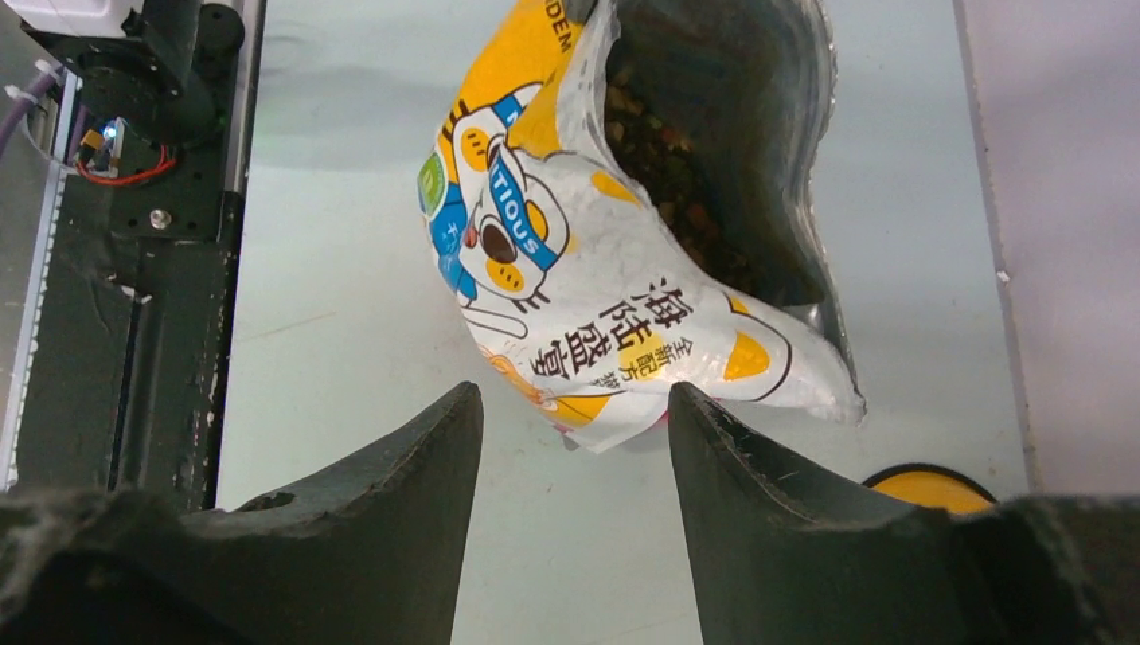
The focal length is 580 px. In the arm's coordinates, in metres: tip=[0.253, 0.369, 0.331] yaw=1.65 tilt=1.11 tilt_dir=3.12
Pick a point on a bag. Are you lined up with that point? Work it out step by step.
Bag: pixel (604, 321)
Going straight down, the gripper lands at: (494, 433)
Error right in the picture ≈ 0.040 m
Error up in the picture ≈ 0.047 m
Picture right, in the arm's axes = (cos(yaw), sin(yaw)) = (cos(1.65), sin(1.65)) = (-0.079, 0.997)
Picture up, in the arm's axes = (-sin(yaw), cos(yaw)) = (-0.997, -0.079)
Move = error right × picture right + error up × picture up = 0.040 × (-0.079, 0.997) + 0.047 × (-0.997, -0.079) = (-0.050, 0.036) m
Target = tip + move = (0.253, 0.369) + (-0.050, 0.036) = (0.203, 0.405) m
Length of the move = √((-0.050)² + 0.036²) = 0.062 m
Lined up (within 0.02 m)? 0.062 ≥ 0.02, so no
